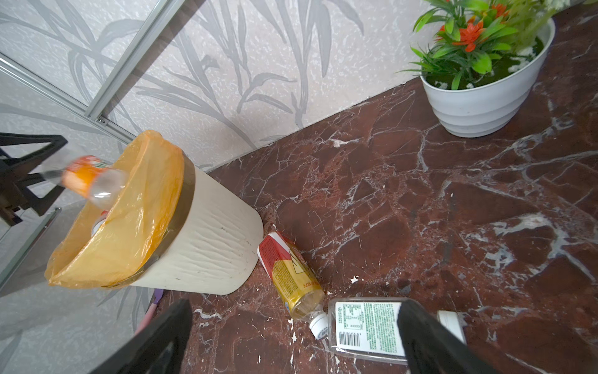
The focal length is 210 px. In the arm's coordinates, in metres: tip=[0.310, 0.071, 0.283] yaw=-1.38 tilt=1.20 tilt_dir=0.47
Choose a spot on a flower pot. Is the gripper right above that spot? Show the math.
Flower pot: at (472, 112)
Spot straight below the gripper: (410, 339)
Offset right in the image: about 0.168 m
Offset up in the image: about 0.229 m
Image right, in the arm's axes = (cos(yaw), sin(yaw)) = (cos(-1.38), sin(-1.38)) = (0.190, -0.982)
Image up, in the arm's axes = (-sin(yaw), cos(yaw)) = (0.982, 0.190)
Move = offset right * image right + offset up * image up = 0.168 * (0.190, -0.982) + 0.229 * (0.982, 0.190) = (0.257, -0.121) m
New position = tip + move = (0.310, 0.071) + (0.257, -0.121) = (0.567, -0.050) m
Distance to move = sqrt(0.257^2 + (-0.121)^2) = 0.284 m
Lined up (within 0.02 m)? 0.284 >= 0.02, so no
